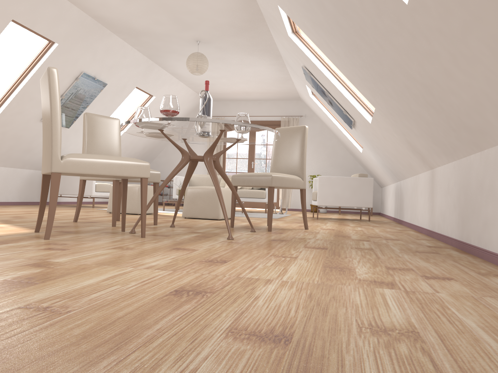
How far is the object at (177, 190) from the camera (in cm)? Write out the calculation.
Edges: (179, 180), (174, 199)
Physical size ≈ 33.7 cm
Apparent size = sqrt((179 - 174)^2 + (199 - 180)^2) = 20 px
Focal length ≈ 430 px
Distance = focal length * physical size / apparent size = 430 * 33.7 / 20 = 724.6 cm
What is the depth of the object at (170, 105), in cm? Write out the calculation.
Edges: (169, 94), (169, 116)
Physical size ≈ 15.3 cm
Apparent size = 116 - 94 = 22 px
Distance = focal length * physical size / apparent size = 430 * 15.3 / 22 = 299.0 cm
